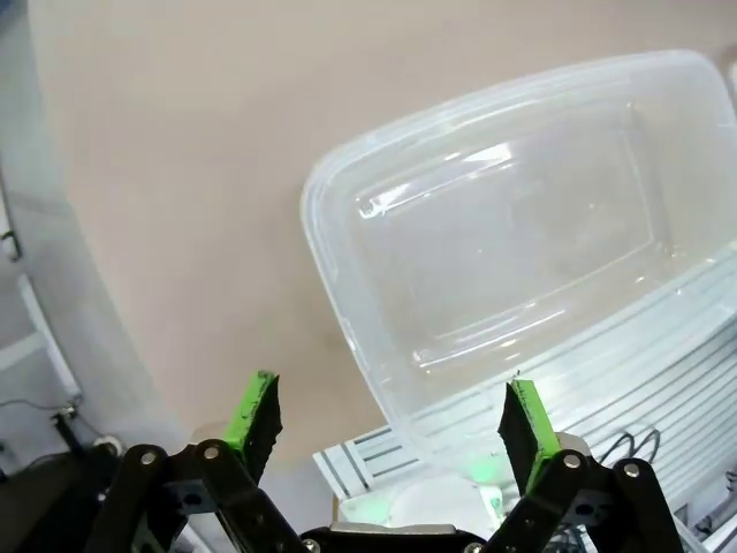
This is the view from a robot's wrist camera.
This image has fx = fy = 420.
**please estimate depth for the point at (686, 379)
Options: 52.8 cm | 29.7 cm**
52.8 cm

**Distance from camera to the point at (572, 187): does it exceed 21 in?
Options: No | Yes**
No

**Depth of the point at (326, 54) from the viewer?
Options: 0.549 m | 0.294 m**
0.294 m

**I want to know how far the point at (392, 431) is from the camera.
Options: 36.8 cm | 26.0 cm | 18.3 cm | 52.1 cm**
52.1 cm

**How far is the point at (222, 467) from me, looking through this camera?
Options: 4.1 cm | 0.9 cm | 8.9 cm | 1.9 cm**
8.9 cm

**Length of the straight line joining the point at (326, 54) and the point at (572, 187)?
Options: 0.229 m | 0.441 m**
0.229 m

